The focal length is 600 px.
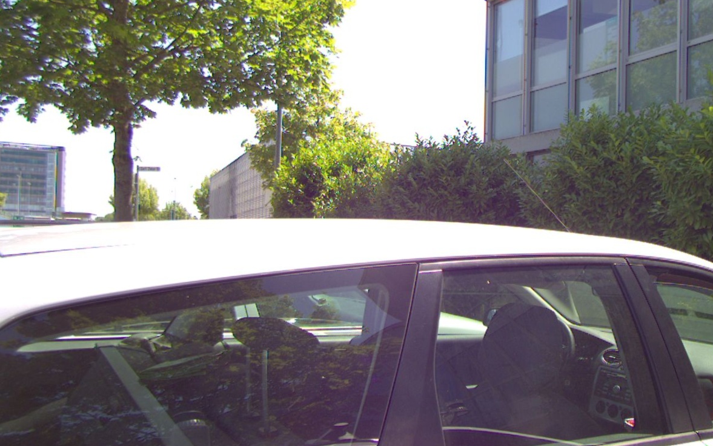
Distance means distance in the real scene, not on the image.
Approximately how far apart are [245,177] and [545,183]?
48.3m

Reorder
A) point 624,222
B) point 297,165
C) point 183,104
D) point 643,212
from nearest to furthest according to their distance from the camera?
point 643,212 < point 624,222 < point 183,104 < point 297,165

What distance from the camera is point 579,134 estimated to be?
802cm

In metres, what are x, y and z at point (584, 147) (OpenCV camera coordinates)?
(2.92, -0.93, 7.43)

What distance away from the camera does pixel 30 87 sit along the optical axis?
33.4 feet

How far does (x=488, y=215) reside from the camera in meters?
8.99

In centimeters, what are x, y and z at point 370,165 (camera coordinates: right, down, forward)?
(29, -109, 1189)

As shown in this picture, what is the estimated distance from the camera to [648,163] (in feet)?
19.1

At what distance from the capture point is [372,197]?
10.2 meters

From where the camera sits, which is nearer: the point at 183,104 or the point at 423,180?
the point at 423,180

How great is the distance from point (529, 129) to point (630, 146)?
5.66 m

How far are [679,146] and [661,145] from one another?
0.62 ft

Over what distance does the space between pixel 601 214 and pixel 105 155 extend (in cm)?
712

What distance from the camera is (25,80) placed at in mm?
10091

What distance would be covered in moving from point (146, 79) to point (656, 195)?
6.78 meters

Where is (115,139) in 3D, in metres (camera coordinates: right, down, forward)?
(-3.59, -1.20, 9.26)

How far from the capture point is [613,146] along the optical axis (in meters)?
7.02

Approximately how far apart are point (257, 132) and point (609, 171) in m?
15.6

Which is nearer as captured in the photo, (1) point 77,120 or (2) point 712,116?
(2) point 712,116

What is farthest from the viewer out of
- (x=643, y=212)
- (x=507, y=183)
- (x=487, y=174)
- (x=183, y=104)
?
(x=183, y=104)

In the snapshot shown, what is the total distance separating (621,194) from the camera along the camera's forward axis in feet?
22.2

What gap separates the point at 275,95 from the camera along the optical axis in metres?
9.64

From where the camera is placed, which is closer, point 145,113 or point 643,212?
point 643,212
